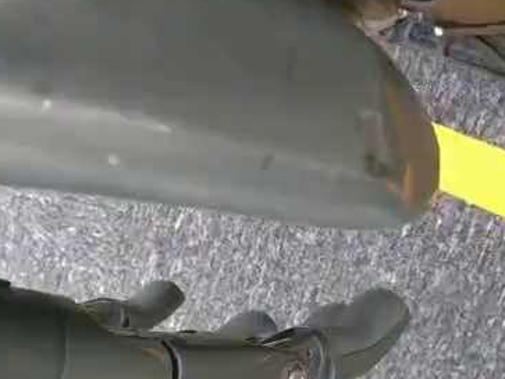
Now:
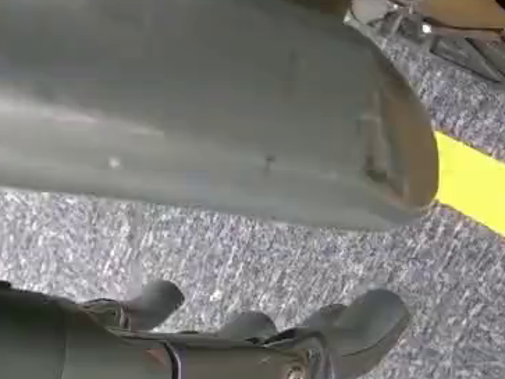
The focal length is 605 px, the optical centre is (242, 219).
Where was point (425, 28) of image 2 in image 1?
[437, 31]
